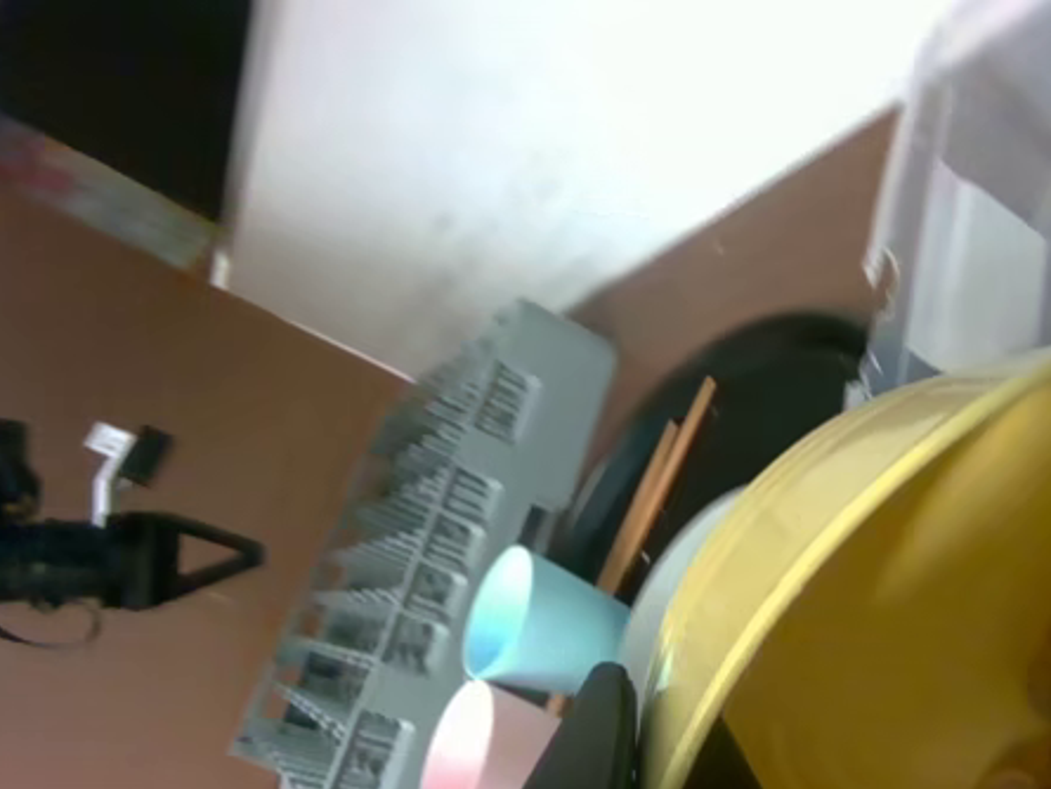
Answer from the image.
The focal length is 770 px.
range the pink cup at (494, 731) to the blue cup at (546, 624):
6 cm.
